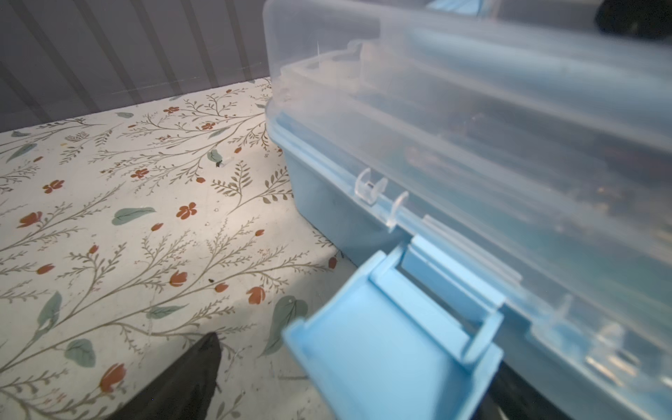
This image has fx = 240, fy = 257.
Camera distance of pixel (406, 361) (mm)? No need to be exact.
71 mm
From this vantage point, how far off is pixel (357, 240) (mm)? No need to be exact.
136 mm
Give me the depth of pixel (498, 260). [mm] No need to be exact.
75 mm
Which is nearer to the camera, would you say: pixel (545, 286) or pixel (243, 33)?
Pixel (545, 286)
Find the depth of pixel (355, 24). [mm] No need to be exact.
81 mm
Estimate how far from the lens pixel (343, 79) is. [mm] No need to be exact.
94 mm
What distance separates pixel (243, 33) from pixel (498, 260) (mm)? No need to be exact.
451 mm
